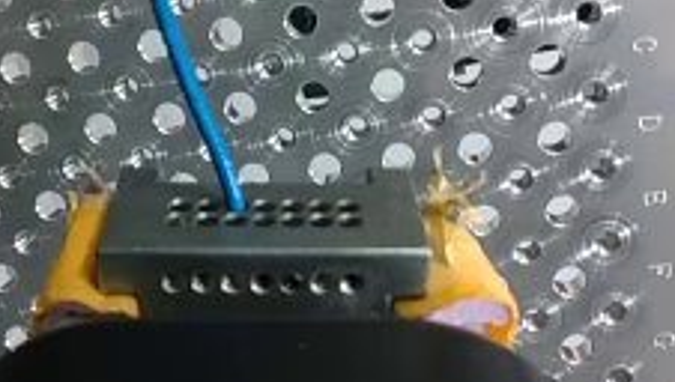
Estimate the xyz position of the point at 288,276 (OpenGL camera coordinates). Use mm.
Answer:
(-6, -11, -113)

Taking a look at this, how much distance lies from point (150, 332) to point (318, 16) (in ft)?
0.529

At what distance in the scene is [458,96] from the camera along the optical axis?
23.7 centimetres

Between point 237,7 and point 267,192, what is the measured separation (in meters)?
0.122

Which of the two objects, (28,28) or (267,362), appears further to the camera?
(28,28)

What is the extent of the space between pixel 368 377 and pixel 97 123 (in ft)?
0.598

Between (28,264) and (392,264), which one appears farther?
(28,264)

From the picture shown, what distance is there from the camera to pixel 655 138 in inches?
9.36

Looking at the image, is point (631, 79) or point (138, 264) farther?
point (631, 79)

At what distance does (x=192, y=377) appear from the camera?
80 millimetres

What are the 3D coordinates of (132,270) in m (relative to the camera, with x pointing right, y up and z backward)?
(-0.026, -0.010, -0.113)

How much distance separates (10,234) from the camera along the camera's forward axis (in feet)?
0.841

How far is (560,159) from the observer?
0.790 feet

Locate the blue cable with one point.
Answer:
[168, 31]

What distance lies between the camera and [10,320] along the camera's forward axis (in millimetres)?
265

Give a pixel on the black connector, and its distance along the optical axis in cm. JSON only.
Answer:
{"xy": [258, 234], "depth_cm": 11.5}

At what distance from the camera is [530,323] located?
0.837ft

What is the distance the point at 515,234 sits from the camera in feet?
0.812
